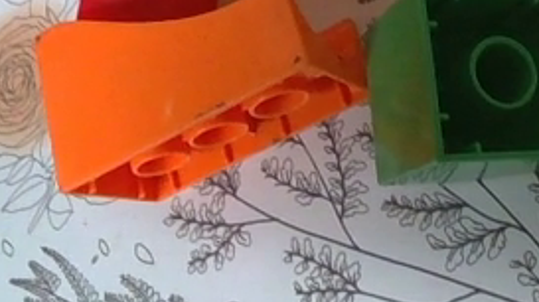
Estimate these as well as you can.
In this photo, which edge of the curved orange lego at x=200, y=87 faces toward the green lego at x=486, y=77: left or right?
right
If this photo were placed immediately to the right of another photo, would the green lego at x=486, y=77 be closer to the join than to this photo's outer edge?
no
